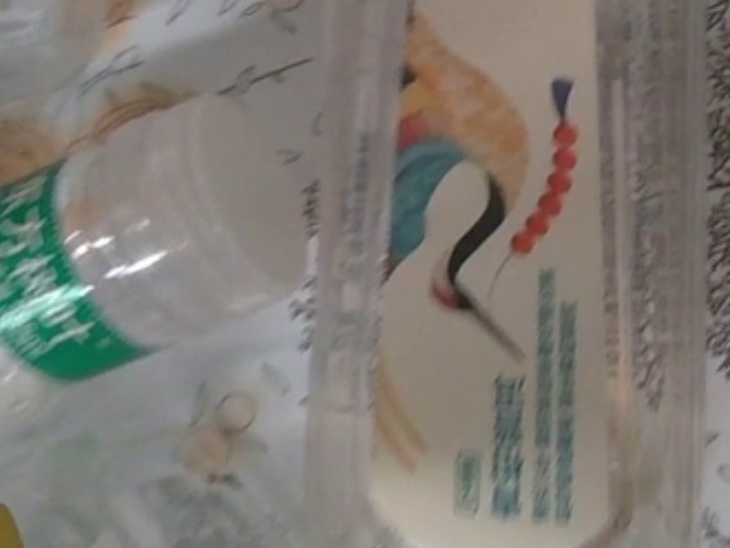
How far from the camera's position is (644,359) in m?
0.113

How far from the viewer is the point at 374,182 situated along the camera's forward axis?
0.119 meters

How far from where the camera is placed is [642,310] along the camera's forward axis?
113 millimetres

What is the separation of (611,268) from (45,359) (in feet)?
0.324

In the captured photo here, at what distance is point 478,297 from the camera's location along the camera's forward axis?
113mm

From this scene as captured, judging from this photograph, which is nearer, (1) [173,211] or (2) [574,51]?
(2) [574,51]

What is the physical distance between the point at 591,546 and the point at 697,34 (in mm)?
100

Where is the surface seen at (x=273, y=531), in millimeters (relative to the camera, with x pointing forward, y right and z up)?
(186, -19, -53)

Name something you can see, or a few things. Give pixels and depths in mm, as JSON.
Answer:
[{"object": "crane-label bottle", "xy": [501, 321], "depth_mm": 112}]

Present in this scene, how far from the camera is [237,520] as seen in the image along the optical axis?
188mm

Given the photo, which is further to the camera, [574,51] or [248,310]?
[248,310]

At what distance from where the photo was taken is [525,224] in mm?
111

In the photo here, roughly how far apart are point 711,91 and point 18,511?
0.576ft

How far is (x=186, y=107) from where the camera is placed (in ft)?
0.492

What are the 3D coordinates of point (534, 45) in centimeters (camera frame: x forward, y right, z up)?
(11.1, 2.2, 3.0)

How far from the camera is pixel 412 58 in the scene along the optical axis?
117 millimetres

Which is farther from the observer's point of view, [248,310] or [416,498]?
[248,310]
